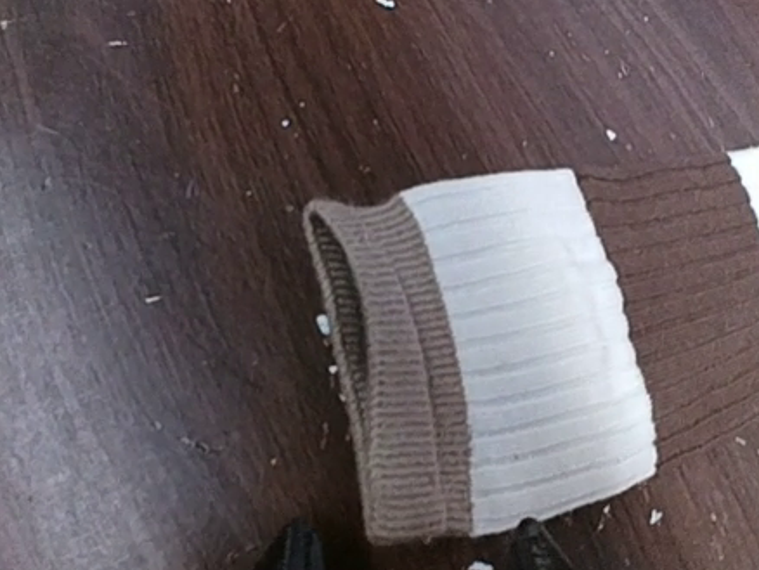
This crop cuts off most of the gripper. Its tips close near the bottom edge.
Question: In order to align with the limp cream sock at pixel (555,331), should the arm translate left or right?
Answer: right

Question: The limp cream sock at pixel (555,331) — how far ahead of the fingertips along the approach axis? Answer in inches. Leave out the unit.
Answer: 1.8

